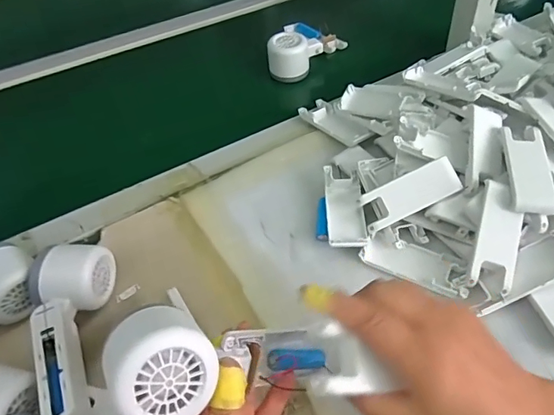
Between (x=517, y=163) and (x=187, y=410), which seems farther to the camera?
(x=517, y=163)

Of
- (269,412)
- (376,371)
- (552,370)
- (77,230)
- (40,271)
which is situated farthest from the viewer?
(77,230)

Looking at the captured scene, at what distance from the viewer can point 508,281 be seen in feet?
1.343

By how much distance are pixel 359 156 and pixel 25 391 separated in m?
0.377

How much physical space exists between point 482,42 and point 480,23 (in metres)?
0.027

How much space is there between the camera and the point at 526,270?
410 mm

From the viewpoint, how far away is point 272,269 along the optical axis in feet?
1.528

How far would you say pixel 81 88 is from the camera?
85.4 centimetres

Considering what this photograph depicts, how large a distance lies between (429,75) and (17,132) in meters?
0.667

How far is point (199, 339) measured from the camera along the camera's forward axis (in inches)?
10.84

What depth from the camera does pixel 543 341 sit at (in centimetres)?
39.4

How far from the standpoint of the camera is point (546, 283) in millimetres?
407

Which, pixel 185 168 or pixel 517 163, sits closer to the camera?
pixel 517 163

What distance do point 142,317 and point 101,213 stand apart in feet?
0.880

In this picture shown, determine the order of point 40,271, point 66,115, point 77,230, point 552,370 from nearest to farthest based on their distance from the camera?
point 552,370 → point 40,271 → point 77,230 → point 66,115

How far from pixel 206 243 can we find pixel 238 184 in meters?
0.083

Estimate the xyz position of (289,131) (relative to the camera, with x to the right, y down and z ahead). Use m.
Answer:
(0.016, -0.096, 0.577)

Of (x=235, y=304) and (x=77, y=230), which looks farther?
(x=77, y=230)

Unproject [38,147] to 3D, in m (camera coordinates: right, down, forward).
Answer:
(-0.407, -0.105, 0.822)

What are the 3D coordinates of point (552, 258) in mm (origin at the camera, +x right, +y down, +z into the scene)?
(248, 45, 405)

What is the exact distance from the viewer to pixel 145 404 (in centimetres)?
26.4

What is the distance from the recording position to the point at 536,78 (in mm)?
533

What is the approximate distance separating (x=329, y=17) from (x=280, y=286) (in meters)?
0.615
